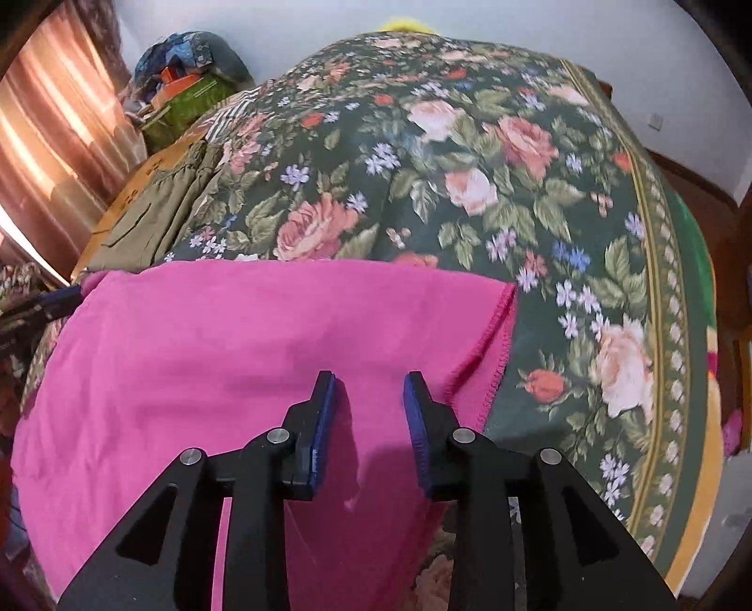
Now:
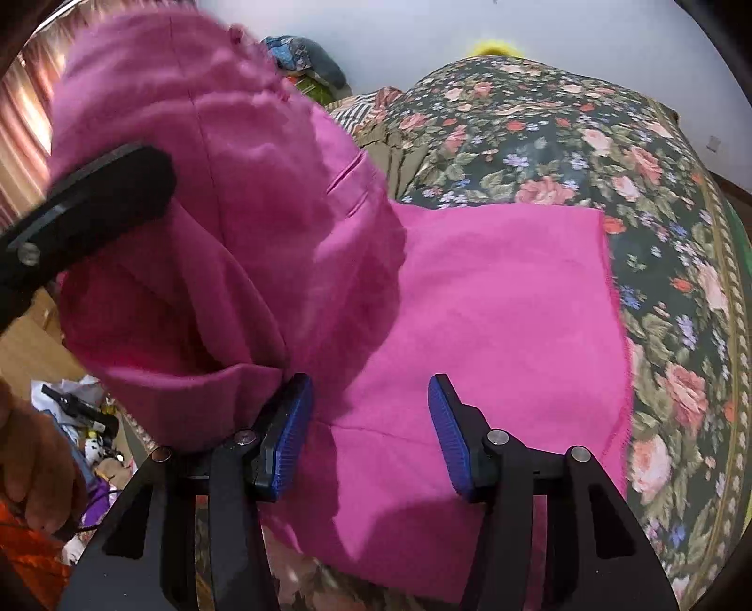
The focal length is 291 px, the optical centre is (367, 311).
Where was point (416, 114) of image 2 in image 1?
[257, 116]
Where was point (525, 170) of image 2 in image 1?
[302, 188]
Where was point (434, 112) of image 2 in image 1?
[278, 109]
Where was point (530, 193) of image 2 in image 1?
[299, 226]
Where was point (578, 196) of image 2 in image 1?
[361, 222]
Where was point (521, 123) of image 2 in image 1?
[320, 113]
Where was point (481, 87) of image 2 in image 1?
[337, 70]
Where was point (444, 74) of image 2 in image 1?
[308, 60]
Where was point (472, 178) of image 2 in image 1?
[242, 211]
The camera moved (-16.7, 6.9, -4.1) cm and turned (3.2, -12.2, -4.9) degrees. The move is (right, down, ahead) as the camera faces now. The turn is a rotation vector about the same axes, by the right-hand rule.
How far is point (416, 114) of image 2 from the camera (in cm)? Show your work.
Match in image 1: (257, 116)
Lens distortion: too large to triangulate
Estimated depth ≈ 47.7 cm
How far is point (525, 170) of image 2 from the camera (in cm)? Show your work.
Match in image 1: (302, 188)
Lens distortion: too large to triangulate
Estimated depth ≈ 25.2 cm
